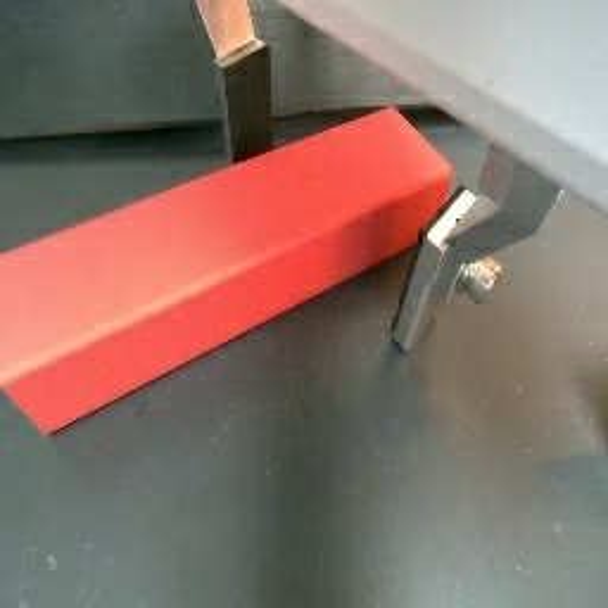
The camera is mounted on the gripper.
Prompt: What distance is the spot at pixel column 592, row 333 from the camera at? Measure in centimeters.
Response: Roughly 13.2 cm

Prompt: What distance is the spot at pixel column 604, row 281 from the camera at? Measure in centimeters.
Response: Roughly 14.5 cm

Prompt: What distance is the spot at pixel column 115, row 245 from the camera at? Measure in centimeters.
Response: Roughly 11.5 cm

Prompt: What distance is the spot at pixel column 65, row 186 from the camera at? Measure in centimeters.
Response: Roughly 16.9 cm

